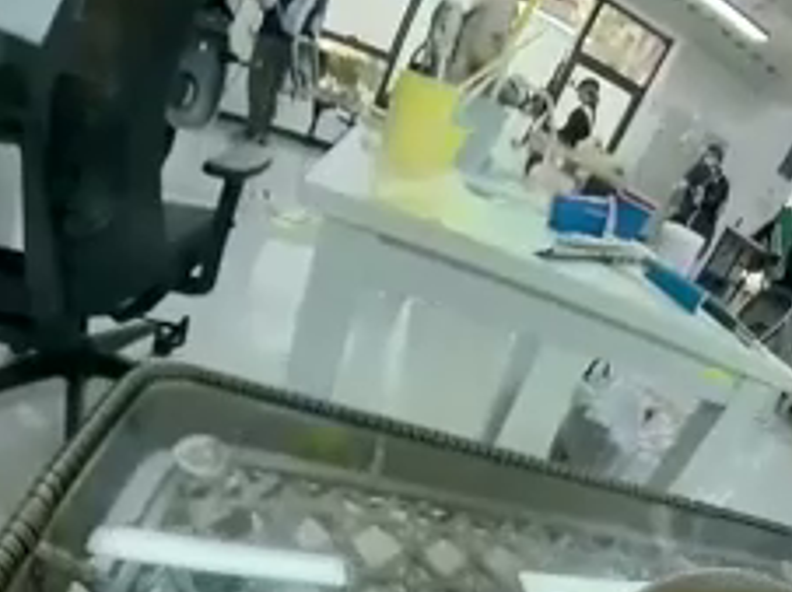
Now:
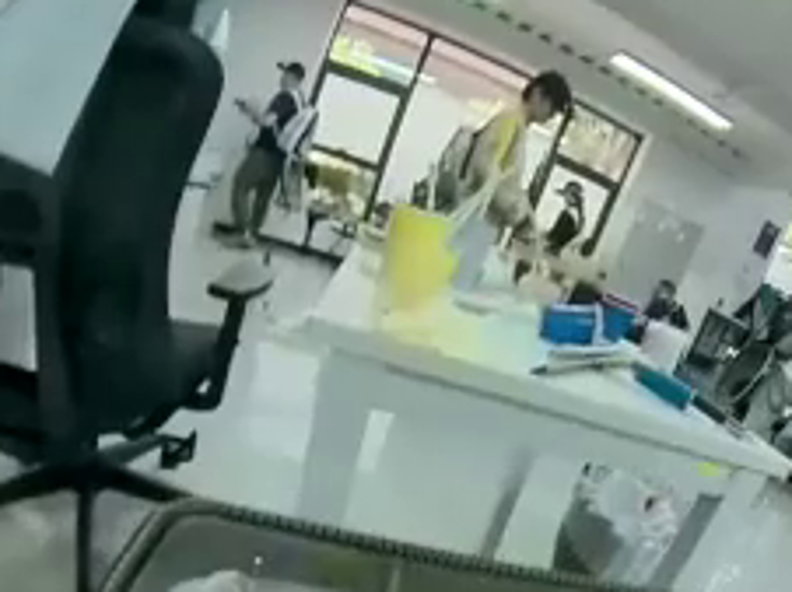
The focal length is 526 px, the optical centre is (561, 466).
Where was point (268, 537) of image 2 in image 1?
[245, 405]
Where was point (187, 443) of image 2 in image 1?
[178, 328]
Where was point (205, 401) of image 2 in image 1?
[197, 285]
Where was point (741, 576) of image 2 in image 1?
[735, 497]
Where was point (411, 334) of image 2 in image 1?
[410, 204]
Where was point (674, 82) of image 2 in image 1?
out of view
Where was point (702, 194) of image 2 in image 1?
[730, 108]
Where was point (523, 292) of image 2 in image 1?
[534, 182]
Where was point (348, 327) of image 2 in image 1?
[342, 193]
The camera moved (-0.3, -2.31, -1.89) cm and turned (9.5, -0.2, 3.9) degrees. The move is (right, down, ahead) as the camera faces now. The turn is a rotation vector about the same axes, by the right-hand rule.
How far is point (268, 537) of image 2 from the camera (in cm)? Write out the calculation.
Same point in image 1: (245, 405)
Lens distortion: too large to triangulate
Depth ≈ 33.7 cm
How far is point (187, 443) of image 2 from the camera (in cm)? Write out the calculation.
Same point in image 1: (178, 328)
Lens distortion: too large to triangulate
Depth ≈ 99.2 cm
